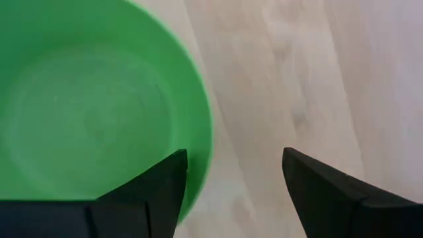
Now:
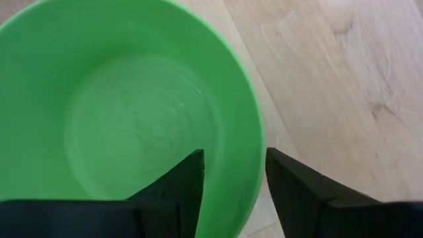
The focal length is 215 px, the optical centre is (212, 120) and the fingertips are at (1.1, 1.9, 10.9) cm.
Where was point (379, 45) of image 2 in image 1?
[305, 71]
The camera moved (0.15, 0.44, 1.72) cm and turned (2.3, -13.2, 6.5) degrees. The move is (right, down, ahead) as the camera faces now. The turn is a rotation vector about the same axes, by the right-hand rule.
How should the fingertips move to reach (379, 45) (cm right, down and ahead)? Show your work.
Same point in image 1: (305, 71)
Lens distortion: small
Corrected for the turn = (305, 71) rotated by (-2.3, 13.2, -6.5) degrees = (363, 59)
Disparity in x = 363 - 379 = -16 px
Pixels from centre = 363 - 212 = 151 px
Depth = (focal length * move right - pixels from centre * move ahead) / disparity = (215 * 0.15 - 151 * 1.72) / (-16) = (32.25 - 259.72) / (-16) = -227.47 / (-16) = 14.2 cm
Right of the camera = (x - centre x) * depth / focal length = (379 - 212) * 14.2 / 215 = 11.0 cm
Down from the camera = (y - centre y) * depth / focal length = (45 - 120) * 14.2 / 215 = -5.0 cm
From the fingertips = (right, down, depth) - fingertips = (11.0, -5.0, 14.2) - (1.1, 1.9, 10.9) = (9.9, -6.9, 3.3) cm
If I closed now, would that point be between the fingertips? no
